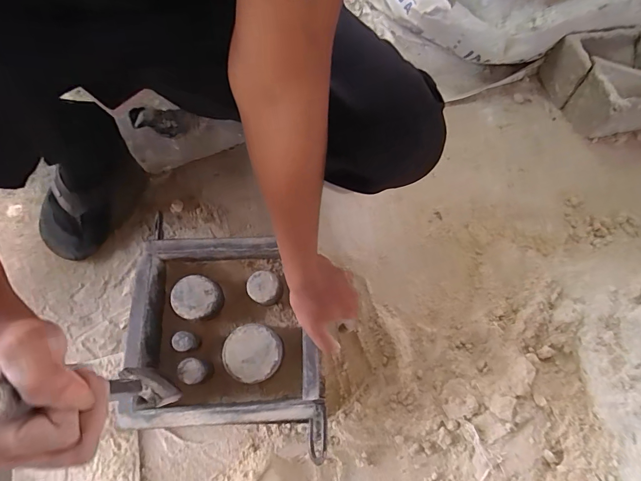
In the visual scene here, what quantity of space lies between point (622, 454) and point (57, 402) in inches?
25.14

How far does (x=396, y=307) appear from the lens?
61.3 cm

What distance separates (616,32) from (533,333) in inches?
23.73

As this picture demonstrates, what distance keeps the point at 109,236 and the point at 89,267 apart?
0.059 metres

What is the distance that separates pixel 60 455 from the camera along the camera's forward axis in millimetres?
238

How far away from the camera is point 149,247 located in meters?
0.521

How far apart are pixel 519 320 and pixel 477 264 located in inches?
4.47

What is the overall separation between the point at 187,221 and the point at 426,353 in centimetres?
47.1

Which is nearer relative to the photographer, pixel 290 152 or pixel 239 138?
pixel 290 152

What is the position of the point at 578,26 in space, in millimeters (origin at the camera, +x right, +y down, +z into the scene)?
(487, -403, 655)

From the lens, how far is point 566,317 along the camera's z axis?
0.561 m

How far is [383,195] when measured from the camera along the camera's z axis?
2.218ft

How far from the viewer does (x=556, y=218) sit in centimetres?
65.9

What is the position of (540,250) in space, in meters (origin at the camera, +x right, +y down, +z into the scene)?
(0.394, 0.019, 0.626)

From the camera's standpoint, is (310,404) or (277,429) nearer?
(310,404)

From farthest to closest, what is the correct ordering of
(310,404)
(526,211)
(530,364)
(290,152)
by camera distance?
(526,211) > (530,364) > (310,404) > (290,152)

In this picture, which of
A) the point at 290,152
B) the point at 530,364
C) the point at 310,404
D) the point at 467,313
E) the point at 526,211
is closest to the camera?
the point at 290,152

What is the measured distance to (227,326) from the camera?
0.538 meters

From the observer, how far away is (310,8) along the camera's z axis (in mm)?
216

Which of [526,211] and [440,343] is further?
[526,211]

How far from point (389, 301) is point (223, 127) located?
16.23 inches

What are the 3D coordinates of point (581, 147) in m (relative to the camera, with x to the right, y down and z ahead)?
(0.536, -0.189, 0.711)

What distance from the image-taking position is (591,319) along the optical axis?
54.2 cm
